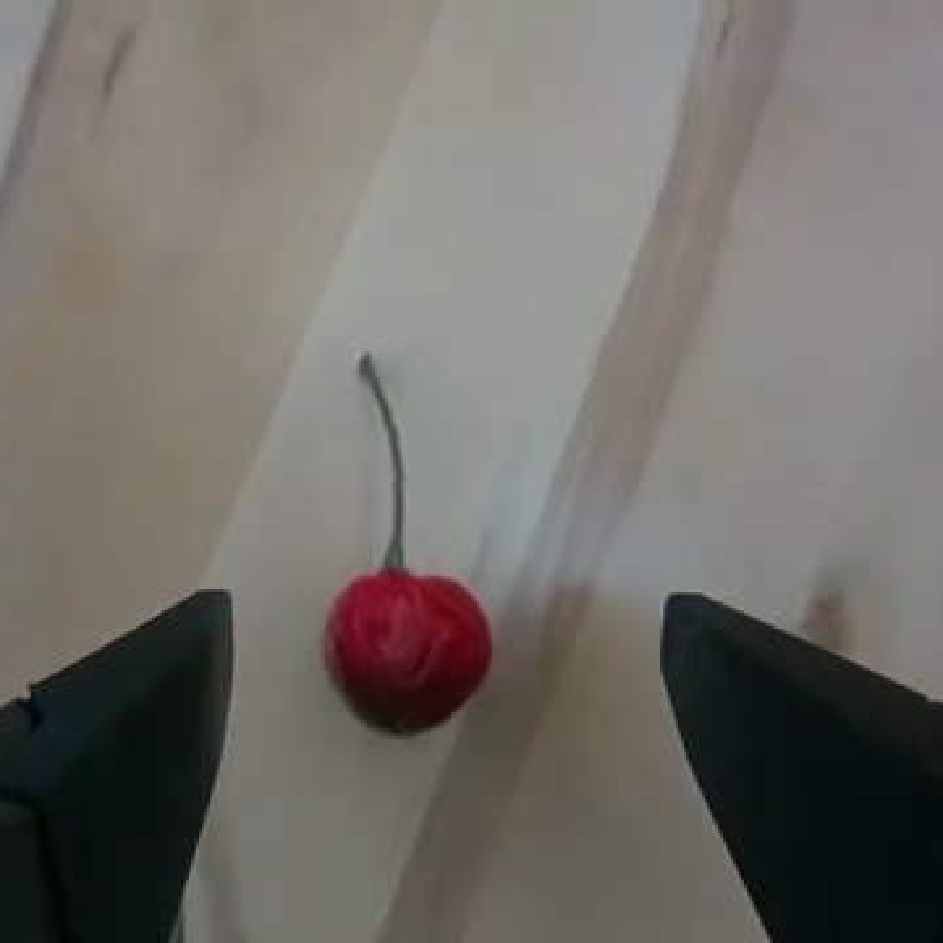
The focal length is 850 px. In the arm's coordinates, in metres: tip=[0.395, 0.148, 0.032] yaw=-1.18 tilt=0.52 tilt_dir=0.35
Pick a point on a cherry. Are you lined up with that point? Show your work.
Cherry: at (407, 645)
Where the gripper would land: (450, 627)
Error right in the image ≈ -0.007 m
Error up in the image ≈ -0.003 m
Image right, in the arm's axes = (cos(yaw), sin(yaw)) = (cos(-1.18), sin(-1.18)) = (0.381, -0.925)
Image up, in the arm's axes = (-sin(yaw), cos(yaw)) = (0.925, 0.381)
Move = error right · image right + error up · image up = -0.007 · (0.381, -0.925) + (-0.003) · (0.925, 0.381) = (-0.005, 0.005) m
New position = tip + move = (0.395, 0.148) + (-0.005, 0.005) = (0.390, 0.153) m
Length of the move = √((-0.005)² + 0.005²) = 0.007 m
Lined up (within 0.02 m)? 0.007 < 0.02, so yes
